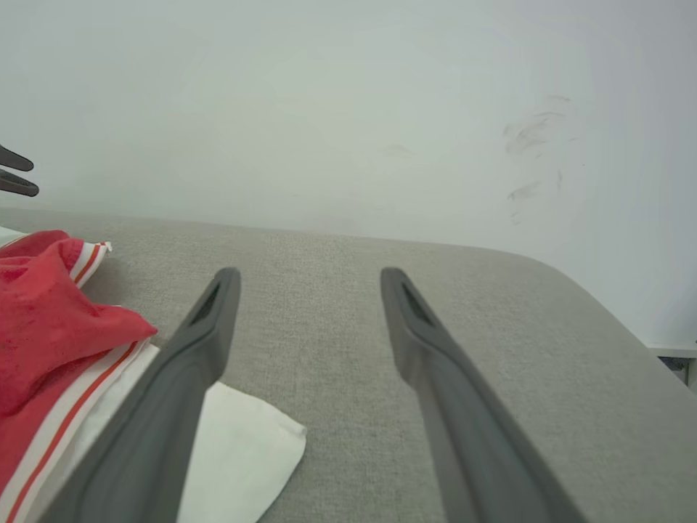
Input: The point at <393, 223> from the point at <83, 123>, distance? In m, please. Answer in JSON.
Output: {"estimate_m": 0.524}
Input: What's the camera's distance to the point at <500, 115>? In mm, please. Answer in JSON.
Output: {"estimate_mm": 550}
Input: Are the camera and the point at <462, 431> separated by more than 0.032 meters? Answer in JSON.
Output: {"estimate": true}
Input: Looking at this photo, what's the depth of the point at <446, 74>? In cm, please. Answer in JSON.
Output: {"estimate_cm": 51.3}
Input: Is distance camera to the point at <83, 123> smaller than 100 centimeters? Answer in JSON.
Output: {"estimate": true}
